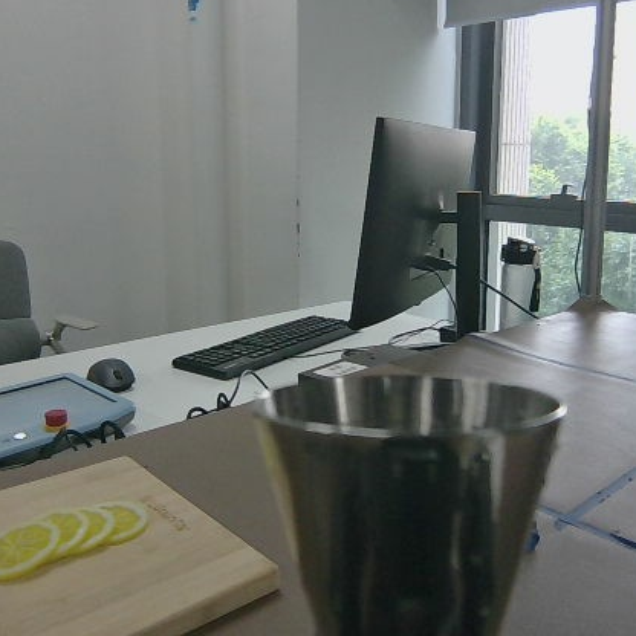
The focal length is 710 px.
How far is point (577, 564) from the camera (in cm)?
53.1
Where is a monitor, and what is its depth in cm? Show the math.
Location: (419, 162)
Edge pixels: (403, 311), (427, 126)
Size in the image = √((427 − 403)² + (311 − 126)²) = 187 px
True size ≈ 31.3 cm
Distance = focal length × true size ÷ size in the image = 710 × 31.3 ÷ 187 = 118.8 cm
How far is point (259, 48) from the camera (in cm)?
254.7
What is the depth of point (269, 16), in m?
2.50
